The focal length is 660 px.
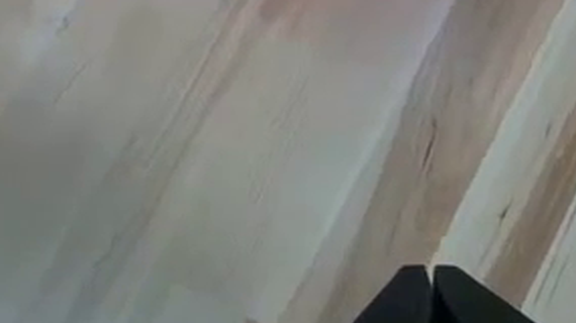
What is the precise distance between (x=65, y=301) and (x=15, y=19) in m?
0.115

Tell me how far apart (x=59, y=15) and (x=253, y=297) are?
0.139 metres

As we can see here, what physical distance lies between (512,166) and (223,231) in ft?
0.415

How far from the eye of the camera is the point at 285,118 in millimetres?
278

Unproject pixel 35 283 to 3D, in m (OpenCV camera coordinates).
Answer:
(-0.096, 0.048, 0.266)

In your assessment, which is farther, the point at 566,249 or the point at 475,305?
the point at 566,249

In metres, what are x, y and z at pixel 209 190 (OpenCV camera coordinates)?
(-0.031, 0.012, 0.273)

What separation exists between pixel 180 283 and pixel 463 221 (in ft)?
0.392

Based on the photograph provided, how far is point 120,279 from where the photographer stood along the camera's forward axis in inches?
10.52

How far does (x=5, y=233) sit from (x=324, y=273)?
0.125m

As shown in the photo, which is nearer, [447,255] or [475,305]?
[475,305]

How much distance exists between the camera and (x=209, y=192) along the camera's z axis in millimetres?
273

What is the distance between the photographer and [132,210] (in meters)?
0.271

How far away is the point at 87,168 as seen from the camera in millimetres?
273

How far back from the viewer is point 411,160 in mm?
276

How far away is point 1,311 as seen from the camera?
265 mm

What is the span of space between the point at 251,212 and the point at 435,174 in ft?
0.260

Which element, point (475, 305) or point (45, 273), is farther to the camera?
point (45, 273)

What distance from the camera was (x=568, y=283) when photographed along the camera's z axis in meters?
0.270

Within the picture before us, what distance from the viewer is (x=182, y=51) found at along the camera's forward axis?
0.281 m

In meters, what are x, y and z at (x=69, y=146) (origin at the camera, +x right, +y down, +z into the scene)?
(-0.085, -0.006, 0.274)
